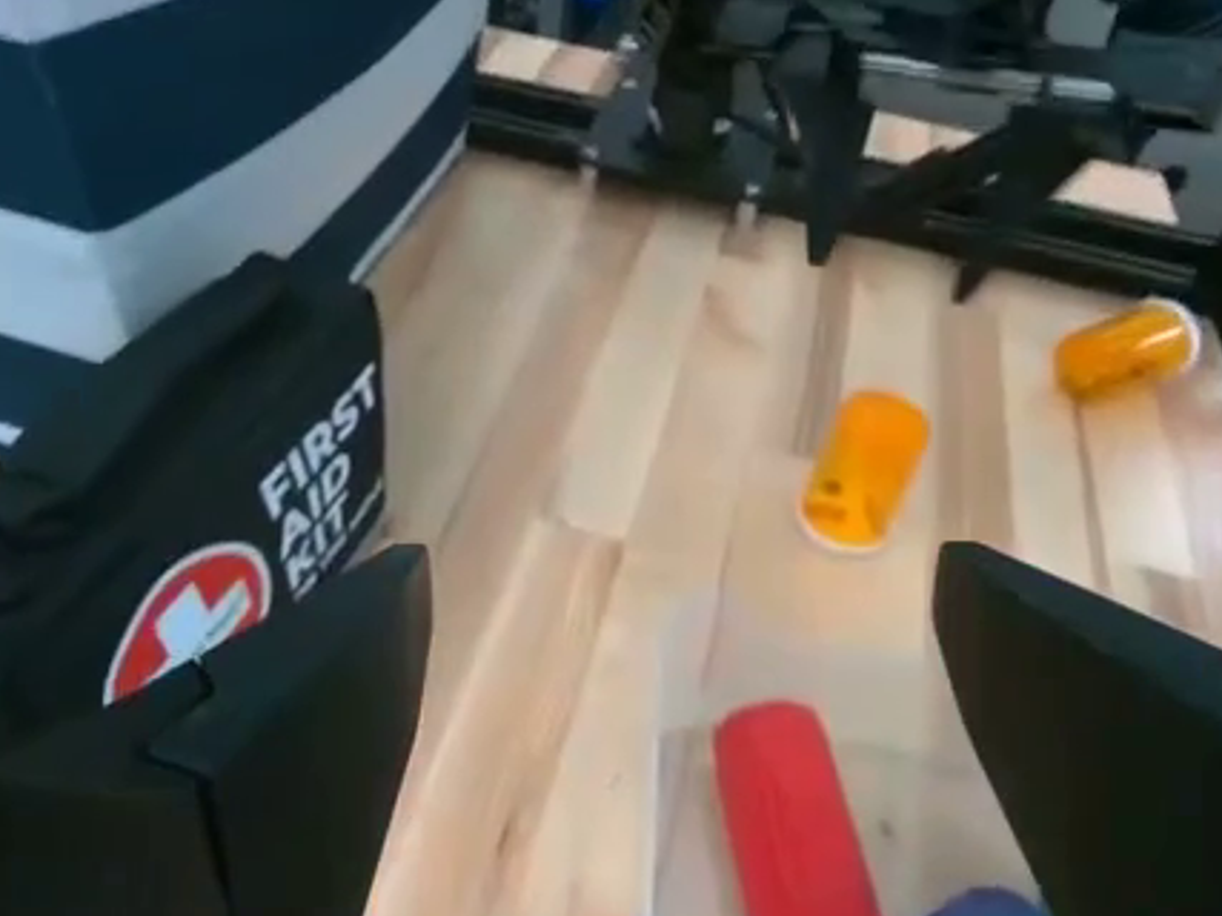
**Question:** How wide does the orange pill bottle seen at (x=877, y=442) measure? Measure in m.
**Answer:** 0.043 metres.

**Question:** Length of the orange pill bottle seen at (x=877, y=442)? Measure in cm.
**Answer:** 7.6 centimetres.

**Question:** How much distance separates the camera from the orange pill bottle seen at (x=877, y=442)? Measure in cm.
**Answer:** 42.2 centimetres.

